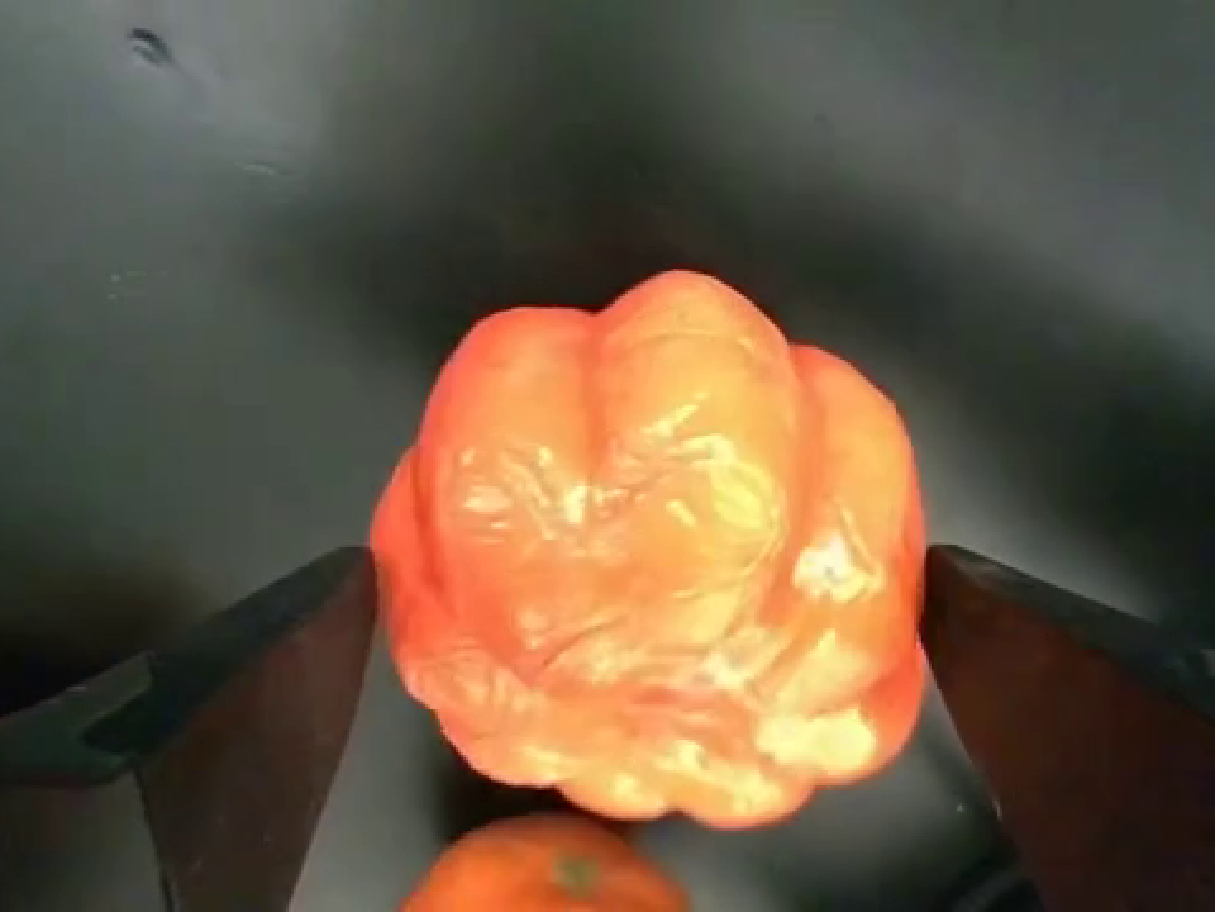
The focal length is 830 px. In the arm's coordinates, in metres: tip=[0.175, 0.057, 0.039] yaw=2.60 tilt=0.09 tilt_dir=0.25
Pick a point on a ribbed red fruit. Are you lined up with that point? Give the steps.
Ribbed red fruit: at (656, 583)
Spot straight below the gripper: (665, 593)
Gap right in the picture ≈ -0.001 m
Gap up in the picture ≈ 0.012 m
Picture right, in the arm's axes = (cos(yaw), sin(yaw)) = (cos(2.60), sin(2.60)) = (-0.857, 0.516)
Picture up, in the arm's axes = (-sin(yaw), cos(yaw)) = (-0.516, -0.857)
Move = gap right * picture right + gap up * picture up = -0.001 * (-0.857, 0.516) + 0.012 * (-0.516, -0.857) = (-0.005, -0.011) m
New position = tip + move = (0.175, 0.057) + (-0.005, -0.011) = (0.170, 0.046) m
Distance to move = sqrt((-0.005)^2 + (-0.011)^2) = 0.012 m
Lined up (within 0.02 m)? 0.012 < 0.02, so yes
